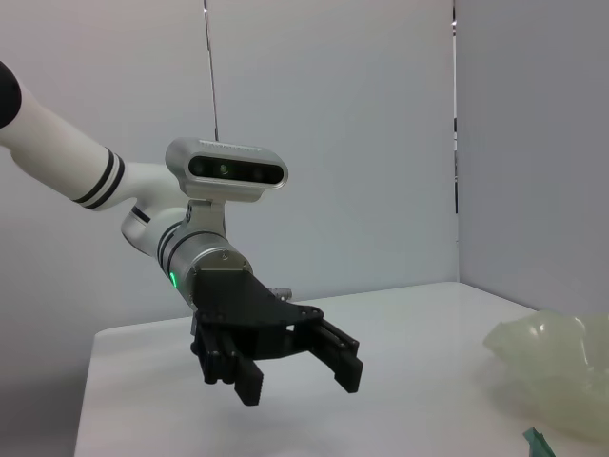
<question>Range to the point at 88,231 in centimetres? Round it.</question>
<answer>84 centimetres</answer>
<question>How much distance separates the camera from the point at 105,160 in centimetres? Round it.</question>
<answer>55 centimetres</answer>
<question>Compute the depth of the point at 573,219 in camera coordinates. Use centimetres. Round it.</question>
<answer>73 centimetres</answer>
<question>The point at 104,327 — depth in centimetres? Round it.</question>
<answer>86 centimetres</answer>
<question>Tell me the distance from the camera to the point at 130,134. Use centimetres. Round it.</question>
<answer>84 centimetres</answer>
<question>Which one is more in the foreground, the point at 590,136 or the point at 383,311?</question>
<answer>the point at 590,136</answer>
